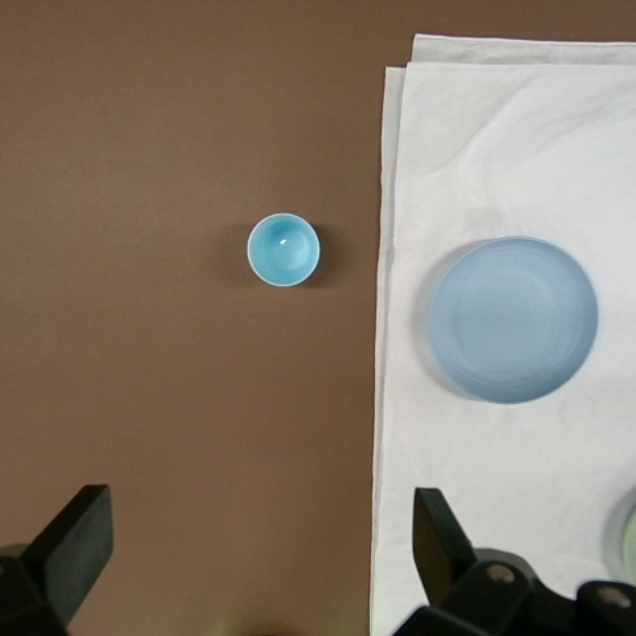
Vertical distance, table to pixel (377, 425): 0.0 centimeters.
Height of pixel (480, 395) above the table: 2.2 centimeters.
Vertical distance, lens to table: 62.9 centimeters.
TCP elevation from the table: 47.6 centimeters.
